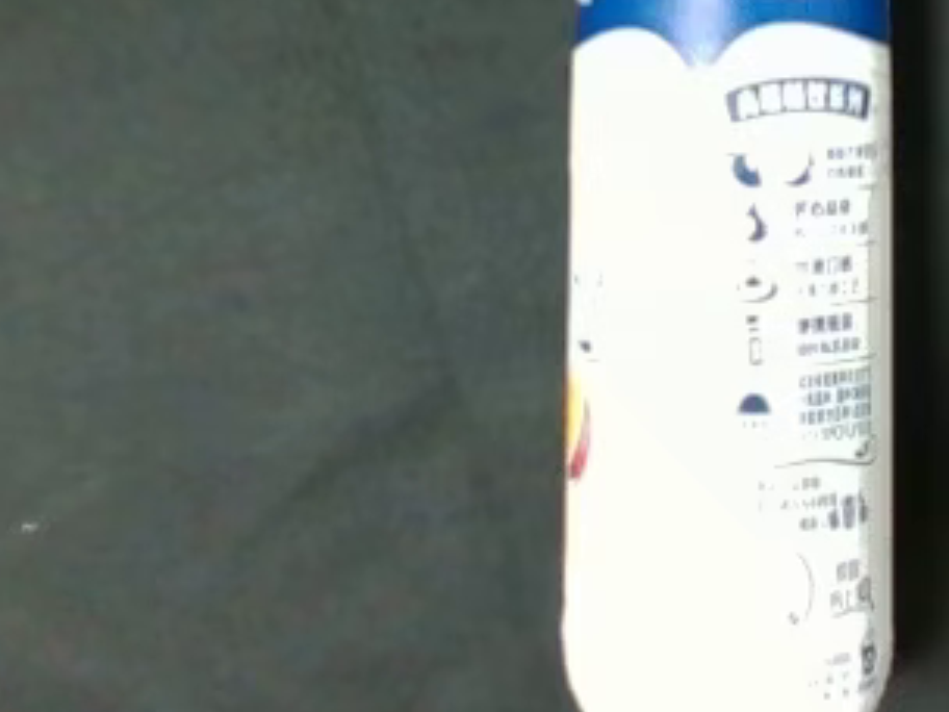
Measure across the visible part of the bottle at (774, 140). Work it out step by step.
Actual size ≈ 4.8 cm
Edge pixels: (570, 140), (889, 141)
Size in the image = √((889 - 570)² + (141 - 140)²) = 319 px
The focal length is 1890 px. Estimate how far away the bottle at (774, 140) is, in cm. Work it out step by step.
Distance from the camera = focal length · actual size / size in the image = 1890 · 4.8 / 319 = 28.4 cm
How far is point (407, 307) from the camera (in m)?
0.324
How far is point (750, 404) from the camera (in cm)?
27.2
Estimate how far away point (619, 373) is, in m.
0.277
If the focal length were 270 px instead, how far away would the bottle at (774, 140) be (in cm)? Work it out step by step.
Distance from the camera = focal length · actual size / size in the image = 270 · 4.8 / 319 = 4.1 cm
